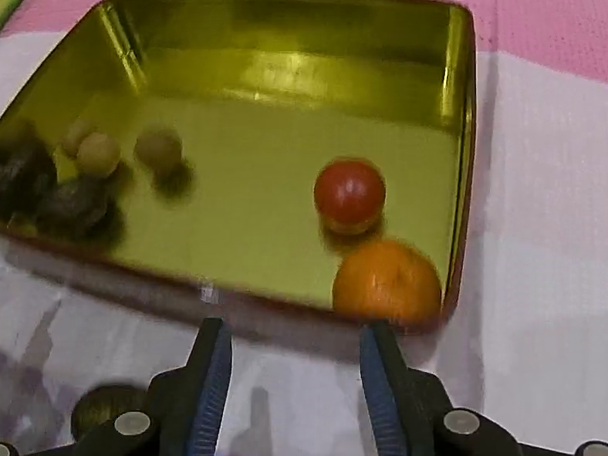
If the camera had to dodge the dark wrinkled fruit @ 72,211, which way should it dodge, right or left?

Right.

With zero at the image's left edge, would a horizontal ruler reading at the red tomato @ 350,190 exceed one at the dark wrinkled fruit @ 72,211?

Yes.

